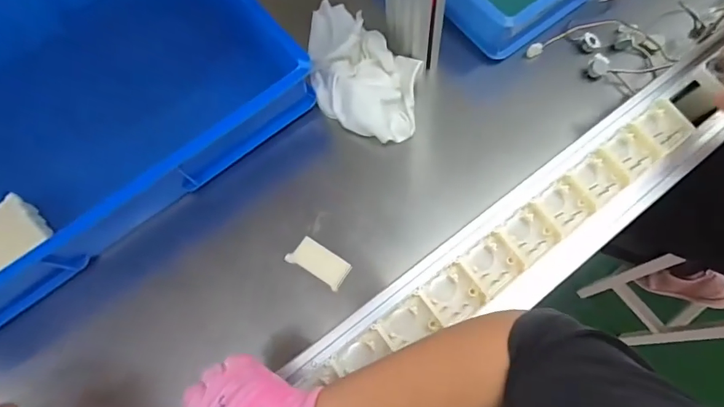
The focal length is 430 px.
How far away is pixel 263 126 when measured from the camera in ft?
2.026

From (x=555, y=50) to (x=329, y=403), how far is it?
62.4 centimetres

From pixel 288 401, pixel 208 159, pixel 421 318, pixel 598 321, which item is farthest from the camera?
pixel 598 321

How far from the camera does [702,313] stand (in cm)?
100.9

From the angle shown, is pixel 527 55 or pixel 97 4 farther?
pixel 97 4

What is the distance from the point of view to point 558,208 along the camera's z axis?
44.0cm

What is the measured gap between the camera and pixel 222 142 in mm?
583

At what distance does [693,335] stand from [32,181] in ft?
4.606

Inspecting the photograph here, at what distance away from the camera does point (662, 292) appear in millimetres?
993

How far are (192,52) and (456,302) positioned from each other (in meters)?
0.975

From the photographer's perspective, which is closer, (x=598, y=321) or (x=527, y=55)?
(x=527, y=55)

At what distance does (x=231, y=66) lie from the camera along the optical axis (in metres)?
1.158

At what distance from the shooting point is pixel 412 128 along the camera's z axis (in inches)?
24.53

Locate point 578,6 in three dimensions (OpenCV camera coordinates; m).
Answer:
(0.354, -0.323, 0.664)

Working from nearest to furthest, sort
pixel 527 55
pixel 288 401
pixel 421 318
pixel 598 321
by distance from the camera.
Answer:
pixel 288 401 → pixel 421 318 → pixel 527 55 → pixel 598 321

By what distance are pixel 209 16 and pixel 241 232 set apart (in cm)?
63.9

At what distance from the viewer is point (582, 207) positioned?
427mm

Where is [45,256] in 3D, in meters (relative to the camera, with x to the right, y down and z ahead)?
(-0.352, 0.059, 0.518)

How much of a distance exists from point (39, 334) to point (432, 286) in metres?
0.553

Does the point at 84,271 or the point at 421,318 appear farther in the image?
the point at 84,271

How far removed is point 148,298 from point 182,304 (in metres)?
0.049

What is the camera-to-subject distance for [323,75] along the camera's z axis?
639mm

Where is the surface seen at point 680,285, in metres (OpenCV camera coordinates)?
(0.731, 0.189, 0.925)
